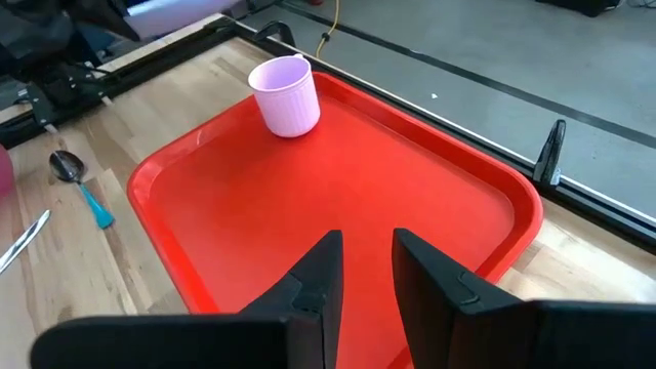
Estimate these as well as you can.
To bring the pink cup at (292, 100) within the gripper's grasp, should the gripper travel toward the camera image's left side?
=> yes
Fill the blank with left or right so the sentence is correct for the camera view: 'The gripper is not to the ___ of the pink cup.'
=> left
